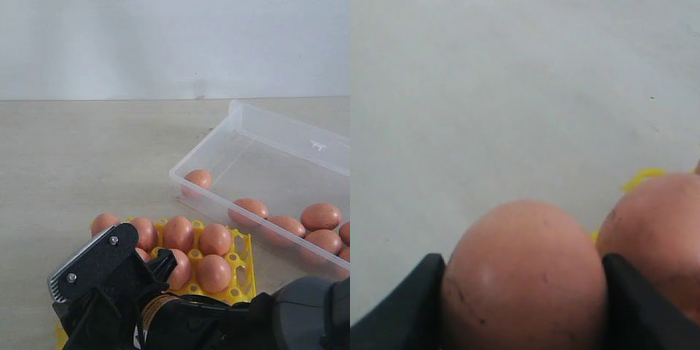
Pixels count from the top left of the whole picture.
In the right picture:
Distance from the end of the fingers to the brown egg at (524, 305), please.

34 millimetres.

